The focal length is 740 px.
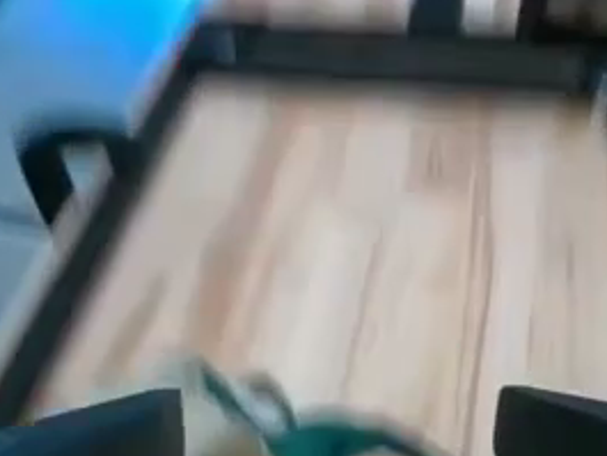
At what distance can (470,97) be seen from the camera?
0.554 m

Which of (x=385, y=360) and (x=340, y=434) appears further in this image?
(x=385, y=360)

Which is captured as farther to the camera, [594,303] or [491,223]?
[491,223]

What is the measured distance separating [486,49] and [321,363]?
0.290m

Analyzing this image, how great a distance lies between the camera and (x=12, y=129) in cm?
198.8

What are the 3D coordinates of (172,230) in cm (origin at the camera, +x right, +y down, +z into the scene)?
(-8.7, 0.2, 49.0)

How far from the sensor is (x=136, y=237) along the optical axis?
489mm

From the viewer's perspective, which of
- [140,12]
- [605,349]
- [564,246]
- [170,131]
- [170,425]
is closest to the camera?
[170,425]

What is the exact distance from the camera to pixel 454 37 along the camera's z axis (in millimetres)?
585

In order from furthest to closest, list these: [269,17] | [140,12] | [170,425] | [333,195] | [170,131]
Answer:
[140,12], [269,17], [170,131], [333,195], [170,425]

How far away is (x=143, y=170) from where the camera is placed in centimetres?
52.7

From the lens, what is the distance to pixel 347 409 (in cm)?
38.8

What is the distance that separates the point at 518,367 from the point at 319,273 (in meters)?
0.129

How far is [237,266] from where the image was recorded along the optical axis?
0.463 meters

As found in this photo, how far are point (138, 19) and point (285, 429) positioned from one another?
7.401 feet

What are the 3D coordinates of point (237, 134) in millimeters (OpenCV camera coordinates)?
(-49, -68, 551)

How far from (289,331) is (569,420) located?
1.122 feet

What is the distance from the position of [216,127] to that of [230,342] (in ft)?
0.644

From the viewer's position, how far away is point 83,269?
0.468m

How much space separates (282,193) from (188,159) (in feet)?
0.264

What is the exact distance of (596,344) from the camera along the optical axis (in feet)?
1.317

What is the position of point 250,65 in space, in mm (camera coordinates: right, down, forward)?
(-42, -127, 598)

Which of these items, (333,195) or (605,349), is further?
(333,195)
